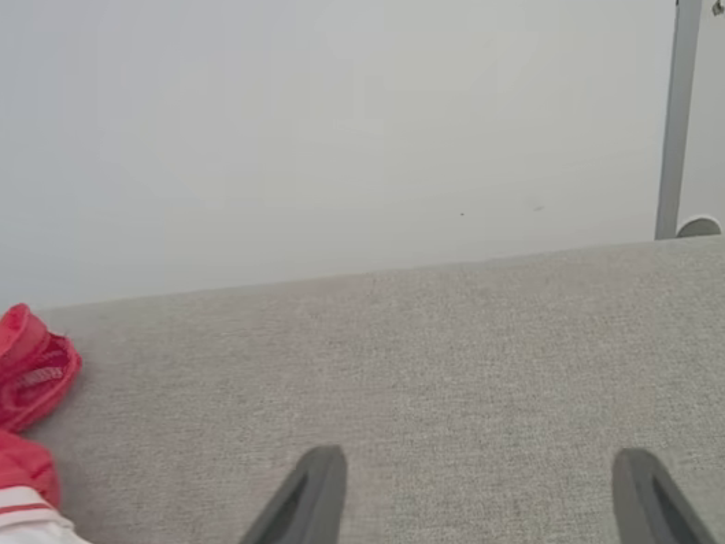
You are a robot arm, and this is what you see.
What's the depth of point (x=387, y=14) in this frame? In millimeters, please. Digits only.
492
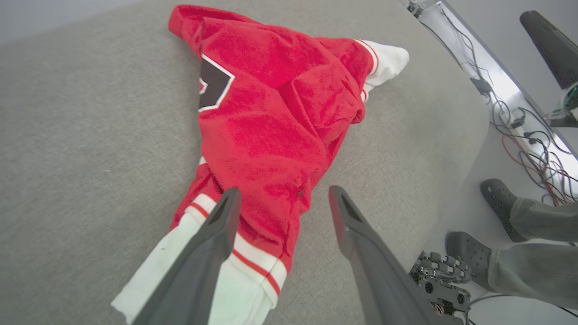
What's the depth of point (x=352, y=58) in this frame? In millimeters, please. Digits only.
272
